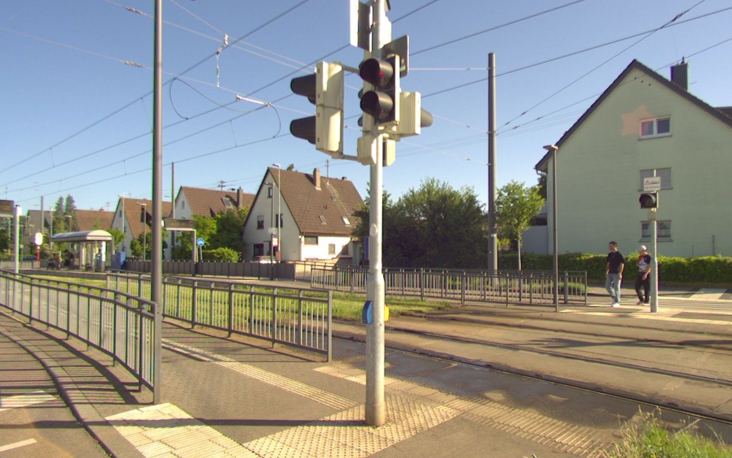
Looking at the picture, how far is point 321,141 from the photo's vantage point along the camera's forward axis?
4.15 m

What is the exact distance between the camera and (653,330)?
29.0 ft

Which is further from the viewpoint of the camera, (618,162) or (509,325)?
(618,162)

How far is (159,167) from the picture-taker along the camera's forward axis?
5.68 m

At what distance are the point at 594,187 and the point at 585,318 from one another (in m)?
19.1

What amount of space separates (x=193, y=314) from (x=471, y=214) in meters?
20.5

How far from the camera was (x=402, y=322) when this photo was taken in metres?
10.6

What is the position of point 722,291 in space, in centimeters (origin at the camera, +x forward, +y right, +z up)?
(1827, 1411, -239)

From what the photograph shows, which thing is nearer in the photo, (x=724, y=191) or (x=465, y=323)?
(x=465, y=323)

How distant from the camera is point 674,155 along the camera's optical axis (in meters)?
25.0

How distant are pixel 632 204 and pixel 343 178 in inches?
1413

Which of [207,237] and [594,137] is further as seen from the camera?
[207,237]

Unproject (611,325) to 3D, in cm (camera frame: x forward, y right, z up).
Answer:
(959, 503, -192)

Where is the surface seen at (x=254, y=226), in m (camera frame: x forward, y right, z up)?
(50.80, -11.40, 0.23)

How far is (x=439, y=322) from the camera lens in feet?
33.8

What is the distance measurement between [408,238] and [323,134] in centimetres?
2732

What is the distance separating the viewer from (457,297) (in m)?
16.9

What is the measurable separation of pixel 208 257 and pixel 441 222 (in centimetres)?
2685

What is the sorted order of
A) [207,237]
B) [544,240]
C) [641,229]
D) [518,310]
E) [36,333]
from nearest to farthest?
1. [36,333]
2. [518,310]
3. [641,229]
4. [544,240]
5. [207,237]

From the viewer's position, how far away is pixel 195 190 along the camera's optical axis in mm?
62627

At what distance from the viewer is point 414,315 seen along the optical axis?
38.0ft

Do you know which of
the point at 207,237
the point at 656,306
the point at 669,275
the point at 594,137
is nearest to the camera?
the point at 656,306

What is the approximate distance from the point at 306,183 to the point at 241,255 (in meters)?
12.0
